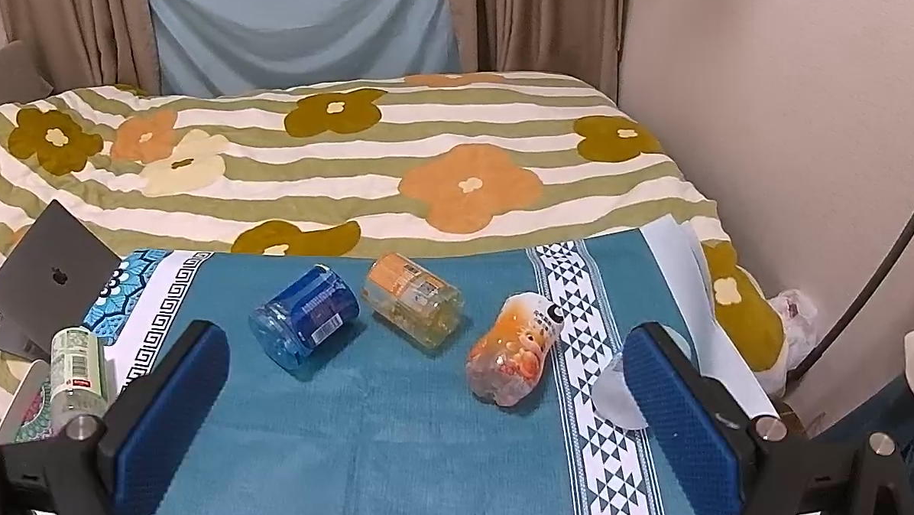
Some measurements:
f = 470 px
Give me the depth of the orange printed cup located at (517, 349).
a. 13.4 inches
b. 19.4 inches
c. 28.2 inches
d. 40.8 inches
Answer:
a
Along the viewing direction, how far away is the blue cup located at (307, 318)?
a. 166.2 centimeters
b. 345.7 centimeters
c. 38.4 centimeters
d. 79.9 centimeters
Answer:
c
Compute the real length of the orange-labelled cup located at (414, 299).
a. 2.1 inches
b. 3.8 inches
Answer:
b
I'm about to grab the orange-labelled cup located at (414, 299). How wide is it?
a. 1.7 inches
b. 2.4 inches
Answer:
b
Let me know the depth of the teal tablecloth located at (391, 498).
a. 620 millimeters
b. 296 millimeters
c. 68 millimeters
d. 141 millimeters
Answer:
b
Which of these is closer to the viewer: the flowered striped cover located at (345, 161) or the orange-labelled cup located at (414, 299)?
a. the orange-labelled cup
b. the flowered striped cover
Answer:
a
